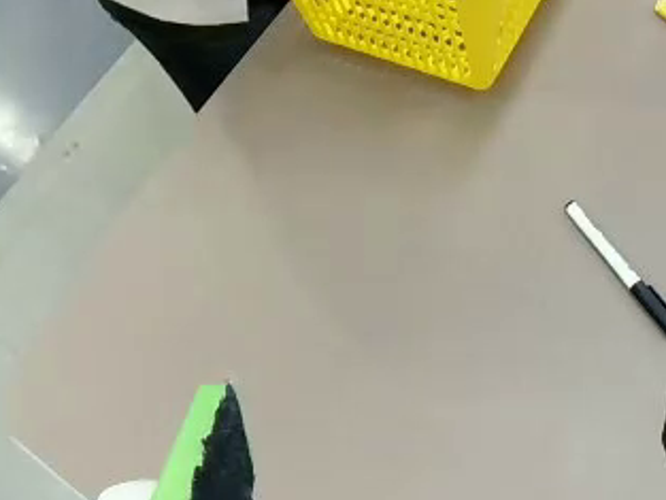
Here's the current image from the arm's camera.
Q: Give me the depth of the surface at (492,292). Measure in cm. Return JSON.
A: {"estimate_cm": 58.6}
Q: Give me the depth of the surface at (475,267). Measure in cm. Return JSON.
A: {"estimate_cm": 59.8}
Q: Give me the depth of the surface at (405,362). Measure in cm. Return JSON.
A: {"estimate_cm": 57.6}
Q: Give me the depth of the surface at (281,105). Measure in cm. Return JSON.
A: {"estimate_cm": 70.8}
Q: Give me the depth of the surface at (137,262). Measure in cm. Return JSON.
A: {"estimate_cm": 66.2}
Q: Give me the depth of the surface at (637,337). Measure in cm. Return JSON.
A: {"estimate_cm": 54.3}
